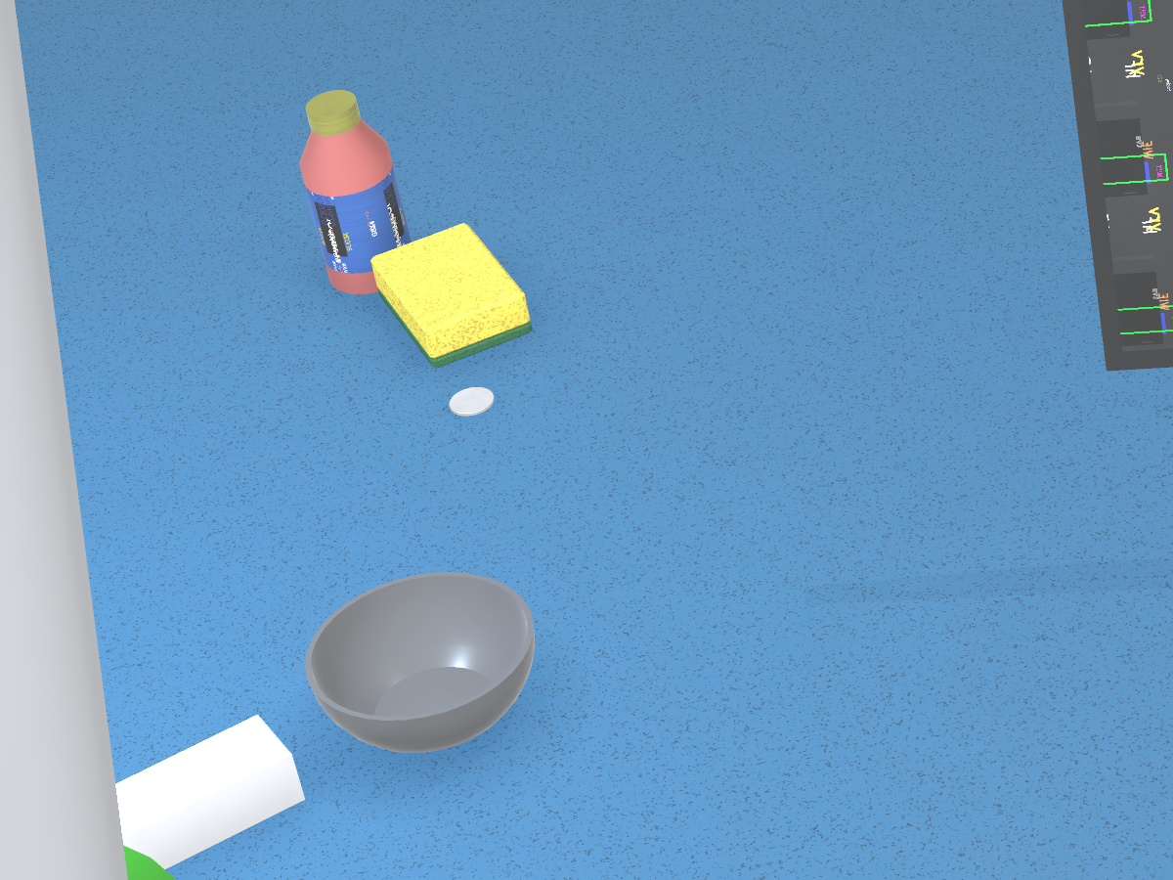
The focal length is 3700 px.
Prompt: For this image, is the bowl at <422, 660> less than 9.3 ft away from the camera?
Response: Yes

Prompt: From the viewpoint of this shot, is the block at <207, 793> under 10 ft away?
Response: Yes

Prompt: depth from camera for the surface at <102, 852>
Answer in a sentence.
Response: Relative to the camera, the surface at <102, 852> sits at a depth of 4.8 ft.

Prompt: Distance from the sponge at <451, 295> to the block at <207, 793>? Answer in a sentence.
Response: Taking depth into account, the block at <207, 793> and the sponge at <451, 295> are 1.4 ft apart.

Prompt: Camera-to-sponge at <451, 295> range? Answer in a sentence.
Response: The camera sees the sponge at <451, 295> at a depth of 7.0 ft.

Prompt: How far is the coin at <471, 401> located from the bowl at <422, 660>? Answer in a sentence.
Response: The distance from the coin at <471, 401> to the bowl at <422, 660> is 0.8 ft.

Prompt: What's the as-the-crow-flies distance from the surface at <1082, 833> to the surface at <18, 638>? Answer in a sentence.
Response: The segment joining the surface at <1082, 833> and the surface at <18, 638> has a length of 1.9 ft.

